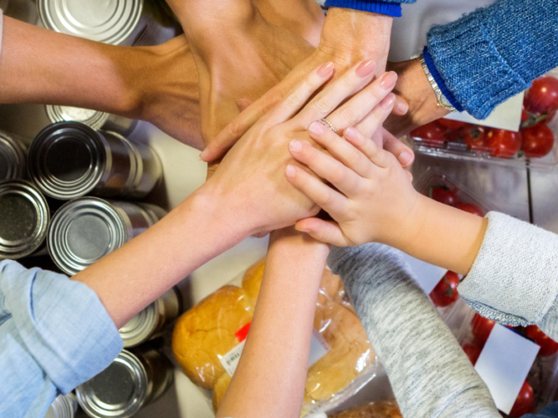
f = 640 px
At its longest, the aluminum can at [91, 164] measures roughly 4.9 inches.
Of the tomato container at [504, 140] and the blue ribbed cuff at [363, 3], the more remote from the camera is the tomato container.
